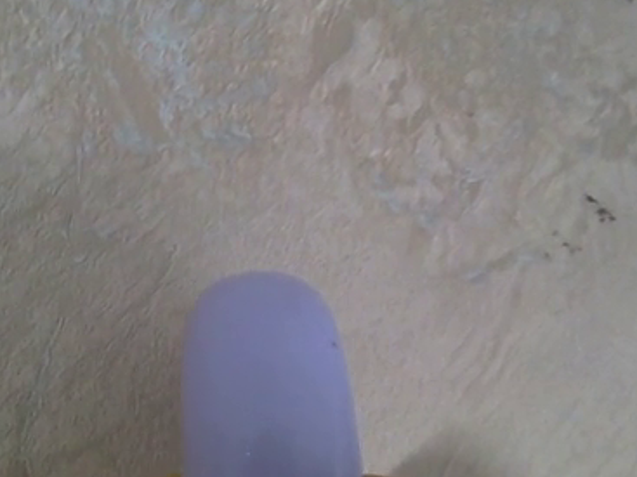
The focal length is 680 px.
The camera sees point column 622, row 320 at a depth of 182 mm.
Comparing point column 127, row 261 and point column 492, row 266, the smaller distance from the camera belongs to point column 127, row 261.
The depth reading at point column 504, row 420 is 156 mm.
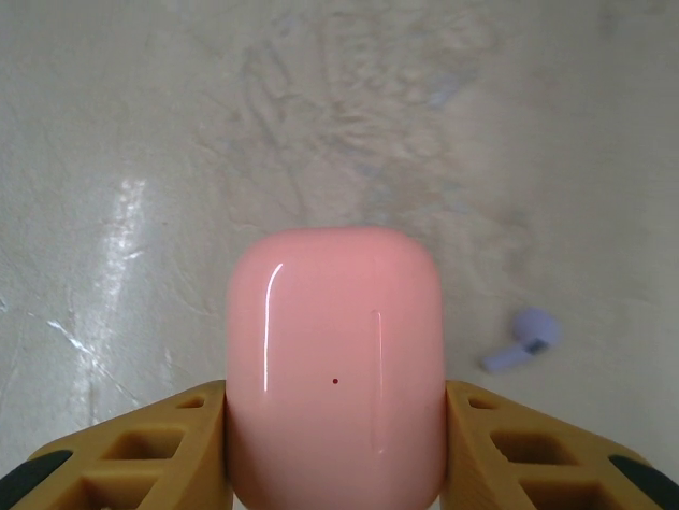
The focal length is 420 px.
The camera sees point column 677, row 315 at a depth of 183 mm.
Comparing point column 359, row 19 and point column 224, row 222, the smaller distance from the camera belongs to point column 224, row 222.
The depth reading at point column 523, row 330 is 167 mm.
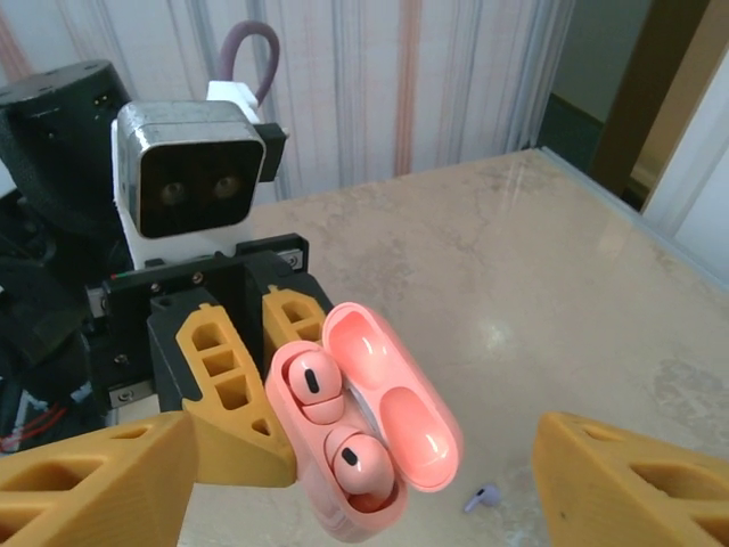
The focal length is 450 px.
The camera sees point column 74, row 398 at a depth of 438 mm.
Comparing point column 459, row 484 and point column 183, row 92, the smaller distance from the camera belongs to point column 459, row 484.
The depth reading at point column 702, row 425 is 427 mm.
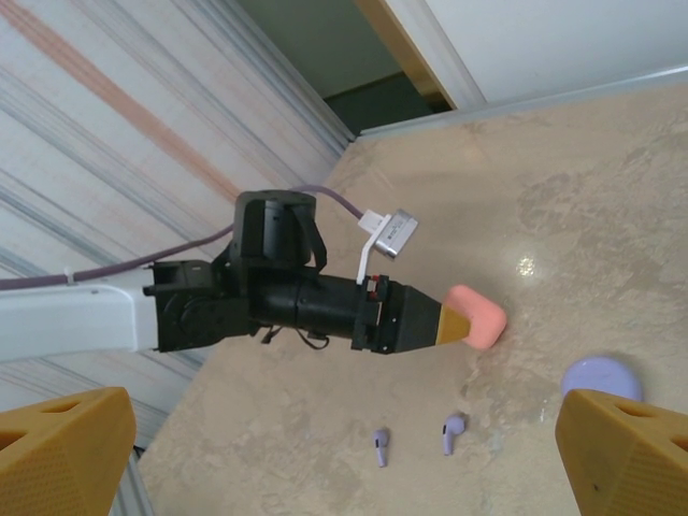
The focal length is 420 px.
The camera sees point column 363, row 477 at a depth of 400 mm.
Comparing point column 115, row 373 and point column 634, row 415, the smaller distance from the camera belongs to point column 634, row 415.
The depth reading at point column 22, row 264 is 641 mm.
